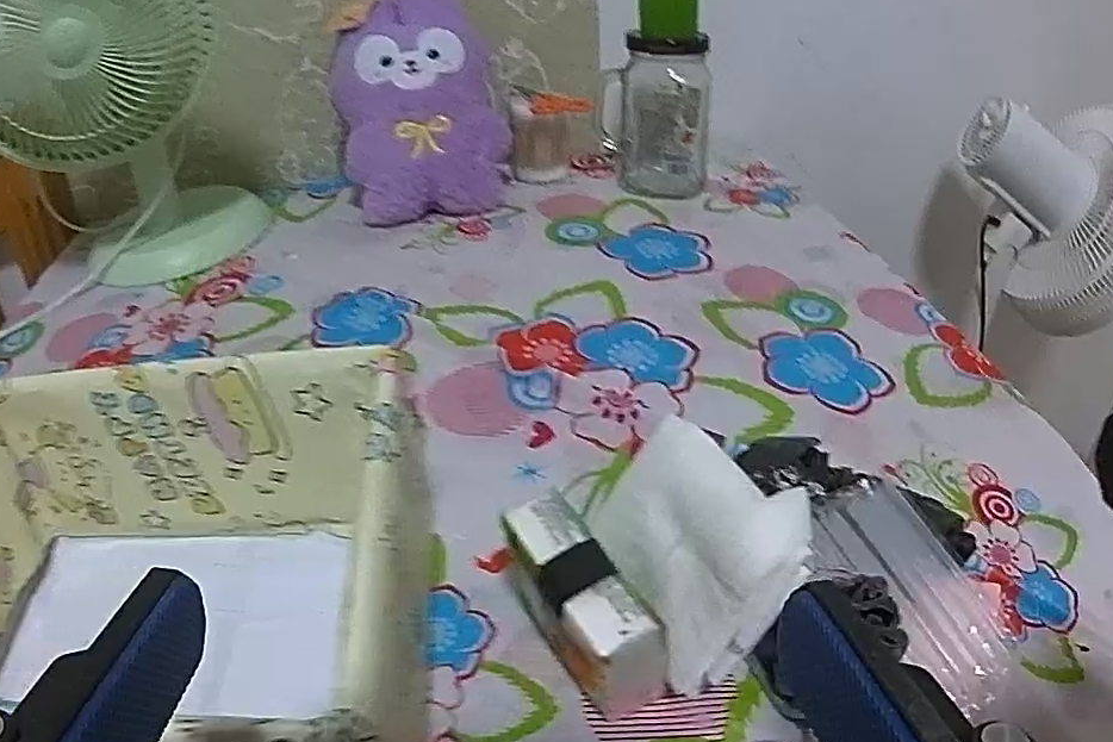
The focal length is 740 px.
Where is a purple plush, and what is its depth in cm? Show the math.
Location: (429, 143)
Opposite edges: (342, 116), (488, 91)
Span in the image = sqrt((488 - 342)^2 + (116 - 91)^2) = 148 px
Physical span: about 12.5 cm
Distance = focal length * physical span / span in the image = 740 * 12.5 / 148 = 62.5 cm
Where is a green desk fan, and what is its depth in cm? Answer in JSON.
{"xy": [78, 8], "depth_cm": 38.8}
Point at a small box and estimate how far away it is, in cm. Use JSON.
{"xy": [588, 617], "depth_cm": 21.7}
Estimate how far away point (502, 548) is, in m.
0.308
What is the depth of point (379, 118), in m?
0.574
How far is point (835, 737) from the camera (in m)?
0.084
